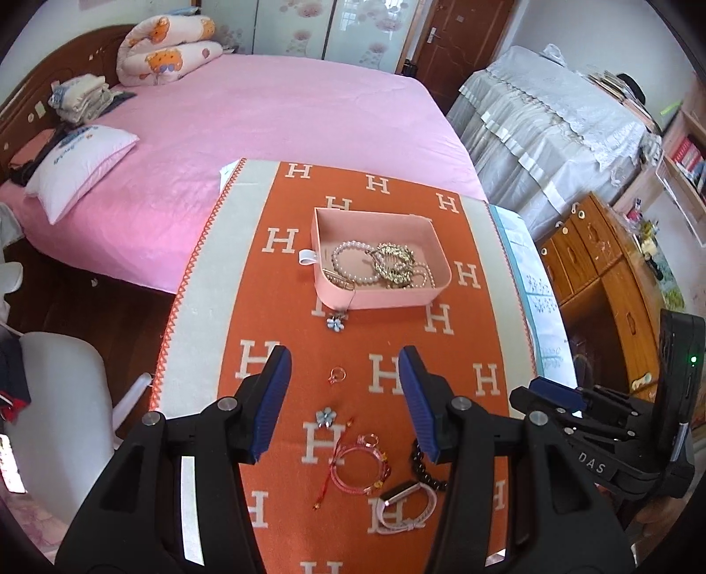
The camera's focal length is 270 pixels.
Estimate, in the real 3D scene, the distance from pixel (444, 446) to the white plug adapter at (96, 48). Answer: I can't spot any white plug adapter.
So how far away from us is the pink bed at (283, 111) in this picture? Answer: ~34.6 inches.
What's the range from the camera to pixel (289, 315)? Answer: ~12.6 inches.
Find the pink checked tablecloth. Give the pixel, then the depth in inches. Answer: I can't find the pink checked tablecloth in this picture.
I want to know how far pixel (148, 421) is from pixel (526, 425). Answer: ~4.7 inches.
